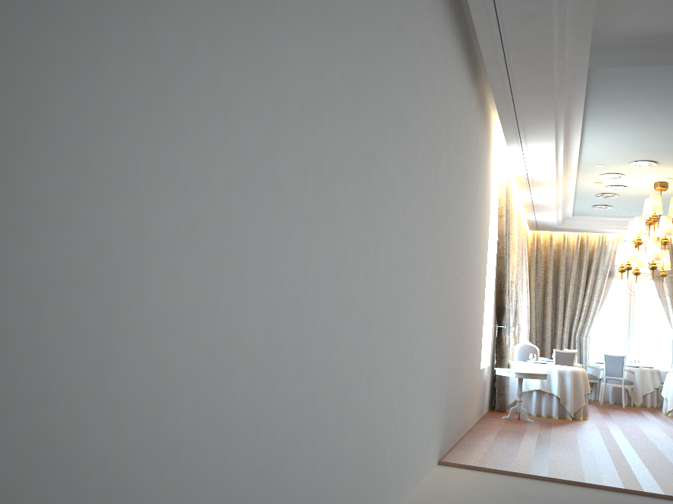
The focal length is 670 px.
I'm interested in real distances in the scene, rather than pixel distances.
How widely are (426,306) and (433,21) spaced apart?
2340mm

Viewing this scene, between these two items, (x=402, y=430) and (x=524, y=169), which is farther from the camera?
(x=524, y=169)

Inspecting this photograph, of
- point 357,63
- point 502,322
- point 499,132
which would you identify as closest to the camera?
point 357,63

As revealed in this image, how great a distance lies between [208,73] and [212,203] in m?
0.41

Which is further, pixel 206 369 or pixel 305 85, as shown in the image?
pixel 305 85

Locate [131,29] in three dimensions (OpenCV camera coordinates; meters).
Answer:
(-0.53, -0.57, 1.72)

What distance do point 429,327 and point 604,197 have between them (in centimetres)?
948

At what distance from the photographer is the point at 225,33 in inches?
86.1

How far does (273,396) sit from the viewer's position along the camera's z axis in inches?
107

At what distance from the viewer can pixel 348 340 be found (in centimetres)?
363

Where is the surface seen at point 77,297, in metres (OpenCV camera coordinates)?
(-0.61, 0.11, 1.58)

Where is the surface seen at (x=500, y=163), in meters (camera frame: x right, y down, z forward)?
(2.78, -1.51, 11.41)

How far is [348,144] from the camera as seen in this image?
347cm

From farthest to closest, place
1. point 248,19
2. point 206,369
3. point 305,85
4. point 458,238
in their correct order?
point 458,238
point 305,85
point 248,19
point 206,369

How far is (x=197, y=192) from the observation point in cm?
207

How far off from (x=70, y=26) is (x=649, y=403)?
15739 mm

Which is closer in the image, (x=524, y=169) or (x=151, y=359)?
(x=151, y=359)

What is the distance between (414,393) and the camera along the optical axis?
540 cm

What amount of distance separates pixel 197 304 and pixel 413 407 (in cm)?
362

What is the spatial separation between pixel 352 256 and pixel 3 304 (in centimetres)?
240

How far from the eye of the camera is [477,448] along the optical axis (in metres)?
7.62

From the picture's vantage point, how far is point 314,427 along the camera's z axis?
10.5 ft

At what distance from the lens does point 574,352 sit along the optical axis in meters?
13.2
